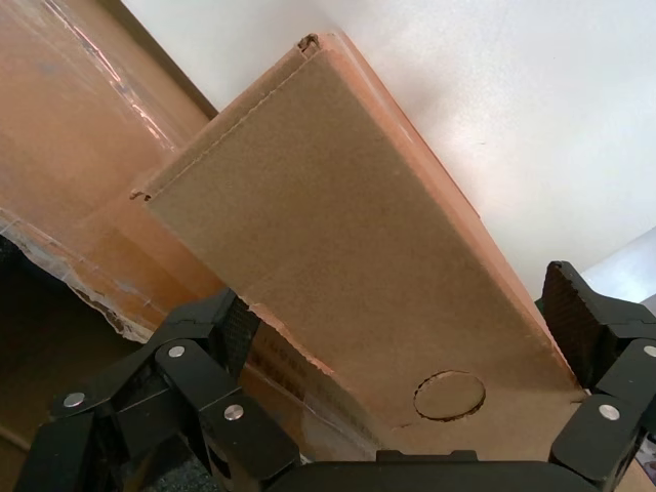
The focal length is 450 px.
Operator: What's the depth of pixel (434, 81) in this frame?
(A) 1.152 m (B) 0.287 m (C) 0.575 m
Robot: B
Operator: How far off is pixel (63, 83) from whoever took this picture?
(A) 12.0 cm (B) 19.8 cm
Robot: B
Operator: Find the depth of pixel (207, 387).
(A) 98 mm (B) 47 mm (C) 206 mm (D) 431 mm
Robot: A
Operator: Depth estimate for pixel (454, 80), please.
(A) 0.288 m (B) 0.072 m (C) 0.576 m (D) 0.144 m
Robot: A
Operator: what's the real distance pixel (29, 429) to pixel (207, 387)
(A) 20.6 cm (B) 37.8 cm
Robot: B
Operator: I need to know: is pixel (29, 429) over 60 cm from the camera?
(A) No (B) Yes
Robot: A
